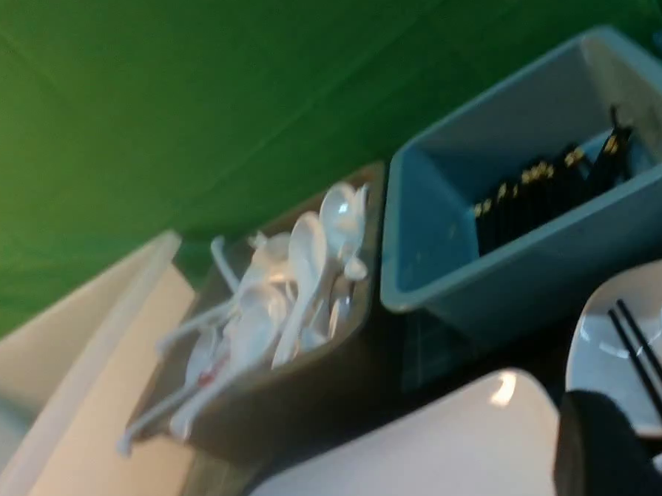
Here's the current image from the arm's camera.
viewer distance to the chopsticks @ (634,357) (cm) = 33.3
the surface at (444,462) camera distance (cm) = 38.2
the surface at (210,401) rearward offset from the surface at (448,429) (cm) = 9.8
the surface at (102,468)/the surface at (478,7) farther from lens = surface at (478,7)
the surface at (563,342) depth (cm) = 40.6
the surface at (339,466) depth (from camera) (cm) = 43.4
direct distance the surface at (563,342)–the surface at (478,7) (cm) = 34.3
